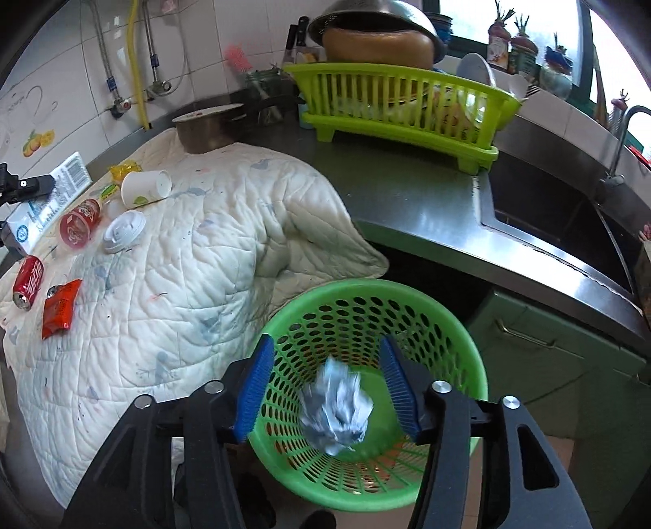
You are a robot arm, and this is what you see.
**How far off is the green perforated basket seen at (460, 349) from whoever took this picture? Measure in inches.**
~10.2 in

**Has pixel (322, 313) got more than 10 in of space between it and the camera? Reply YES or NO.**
YES

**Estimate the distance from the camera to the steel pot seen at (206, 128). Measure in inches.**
~17.5 in

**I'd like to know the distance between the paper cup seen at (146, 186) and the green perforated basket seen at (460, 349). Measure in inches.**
~21.0 in

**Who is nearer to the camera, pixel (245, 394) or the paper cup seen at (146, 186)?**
pixel (245, 394)

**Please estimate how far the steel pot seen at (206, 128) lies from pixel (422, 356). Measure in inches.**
~24.3 in

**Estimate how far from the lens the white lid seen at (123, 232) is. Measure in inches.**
~11.6 in

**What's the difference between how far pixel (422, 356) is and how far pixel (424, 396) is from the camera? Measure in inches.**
~10.4 in

